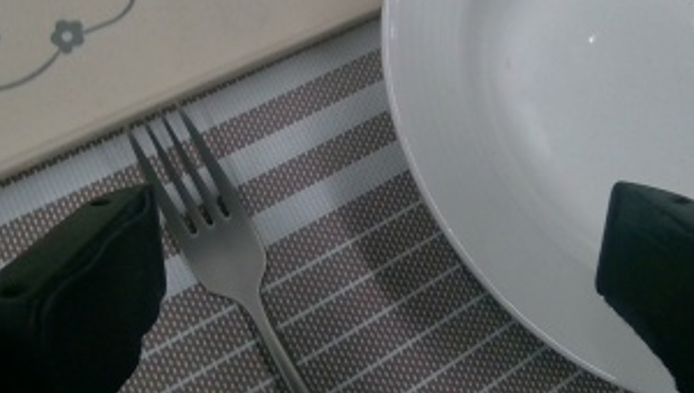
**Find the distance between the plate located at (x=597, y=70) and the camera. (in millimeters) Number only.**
197

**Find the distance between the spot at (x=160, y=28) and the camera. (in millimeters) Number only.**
176

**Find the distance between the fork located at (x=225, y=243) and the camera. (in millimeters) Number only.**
165

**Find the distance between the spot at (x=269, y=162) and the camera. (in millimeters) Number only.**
175

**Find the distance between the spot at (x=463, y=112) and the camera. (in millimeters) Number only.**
161

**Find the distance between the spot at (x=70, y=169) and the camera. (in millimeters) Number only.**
163

